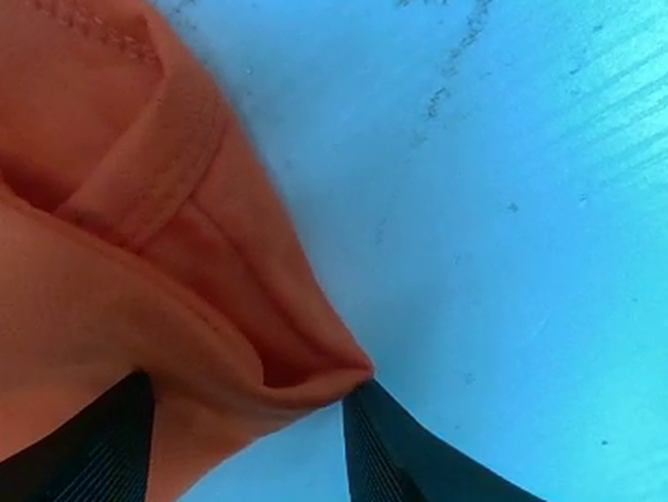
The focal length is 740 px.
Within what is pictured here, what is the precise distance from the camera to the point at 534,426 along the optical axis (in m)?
0.153

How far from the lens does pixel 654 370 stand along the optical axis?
146mm

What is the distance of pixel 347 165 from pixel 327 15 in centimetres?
2.5

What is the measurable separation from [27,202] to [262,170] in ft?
0.140

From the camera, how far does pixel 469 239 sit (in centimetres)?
13.6

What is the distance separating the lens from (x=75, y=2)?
0.389ft

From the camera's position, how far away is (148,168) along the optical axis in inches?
4.95

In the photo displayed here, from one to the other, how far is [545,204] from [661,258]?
0.078 feet

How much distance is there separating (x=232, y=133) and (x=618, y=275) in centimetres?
7.4

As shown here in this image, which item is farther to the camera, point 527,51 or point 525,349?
point 525,349

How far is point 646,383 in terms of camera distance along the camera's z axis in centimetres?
14.7

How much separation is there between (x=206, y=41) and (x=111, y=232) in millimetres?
37

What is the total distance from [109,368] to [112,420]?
29 millimetres

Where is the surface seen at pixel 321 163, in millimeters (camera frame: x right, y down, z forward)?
(-2, -15, 130)

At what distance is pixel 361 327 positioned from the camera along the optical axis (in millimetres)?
144

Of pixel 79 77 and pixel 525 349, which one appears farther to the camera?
pixel 525 349

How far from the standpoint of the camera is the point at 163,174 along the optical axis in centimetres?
12.7

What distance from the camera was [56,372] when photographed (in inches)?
5.54

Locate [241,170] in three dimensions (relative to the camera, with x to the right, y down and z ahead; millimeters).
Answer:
(-16, -14, 129)

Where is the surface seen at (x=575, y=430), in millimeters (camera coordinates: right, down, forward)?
(49, 37, 153)

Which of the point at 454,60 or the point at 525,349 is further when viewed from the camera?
the point at 525,349
